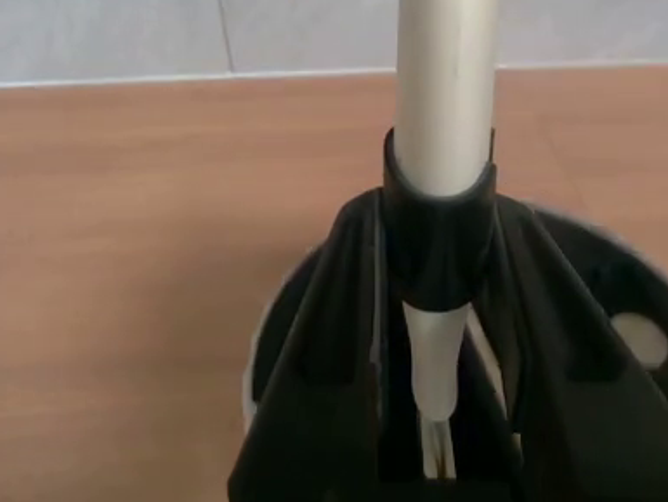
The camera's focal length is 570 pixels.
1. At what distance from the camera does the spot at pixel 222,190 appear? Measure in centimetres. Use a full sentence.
The range from the camera to the spot at pixel 222,190 is 51.6 centimetres.
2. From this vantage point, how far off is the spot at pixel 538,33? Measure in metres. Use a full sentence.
Measured from the camera, the spot at pixel 538,33 is 0.622 metres away.
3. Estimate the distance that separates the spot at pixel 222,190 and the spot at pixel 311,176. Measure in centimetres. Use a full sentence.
The Euclidean distance from the spot at pixel 222,190 to the spot at pixel 311,176 measures 8.1 centimetres.
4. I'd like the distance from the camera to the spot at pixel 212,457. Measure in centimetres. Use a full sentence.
The range from the camera to the spot at pixel 212,457 is 35.3 centimetres.
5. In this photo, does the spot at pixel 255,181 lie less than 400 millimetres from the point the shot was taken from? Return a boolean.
False
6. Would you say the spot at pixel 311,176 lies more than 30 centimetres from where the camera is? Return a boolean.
True
